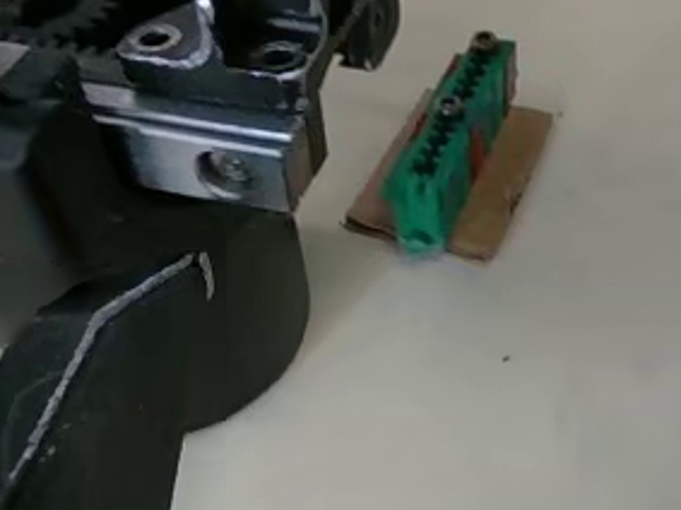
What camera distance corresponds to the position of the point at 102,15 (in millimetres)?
119

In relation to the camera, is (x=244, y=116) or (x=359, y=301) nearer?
(x=244, y=116)

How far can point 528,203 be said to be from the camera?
0.577ft

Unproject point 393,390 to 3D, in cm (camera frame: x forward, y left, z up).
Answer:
(15.2, -0.9, -2.1)

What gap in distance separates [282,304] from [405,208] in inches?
1.17

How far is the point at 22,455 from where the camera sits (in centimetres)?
6.6

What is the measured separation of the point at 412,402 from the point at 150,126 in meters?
0.067

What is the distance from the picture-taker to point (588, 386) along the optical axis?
0.146m

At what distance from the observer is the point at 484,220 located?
0.172m

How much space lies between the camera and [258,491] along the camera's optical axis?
5.61 inches

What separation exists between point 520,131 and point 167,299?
0.367 feet

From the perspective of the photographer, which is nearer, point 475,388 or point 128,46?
point 128,46

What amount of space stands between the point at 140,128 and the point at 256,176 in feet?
0.043

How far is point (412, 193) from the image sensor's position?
0.524 feet

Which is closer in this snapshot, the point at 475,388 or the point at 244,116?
the point at 244,116

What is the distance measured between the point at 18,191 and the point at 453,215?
8.8 cm

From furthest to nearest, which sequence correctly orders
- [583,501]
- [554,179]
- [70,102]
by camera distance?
[554,179]
[583,501]
[70,102]

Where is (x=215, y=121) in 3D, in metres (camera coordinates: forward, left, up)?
(0.102, 0.013, 0.014)

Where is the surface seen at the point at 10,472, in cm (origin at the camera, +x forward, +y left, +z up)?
(6.5, 2.1, -1.4)

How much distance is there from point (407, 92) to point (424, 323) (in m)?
0.061

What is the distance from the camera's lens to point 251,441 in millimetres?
149

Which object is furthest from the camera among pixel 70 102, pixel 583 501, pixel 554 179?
pixel 554 179

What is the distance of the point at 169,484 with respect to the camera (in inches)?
3.61
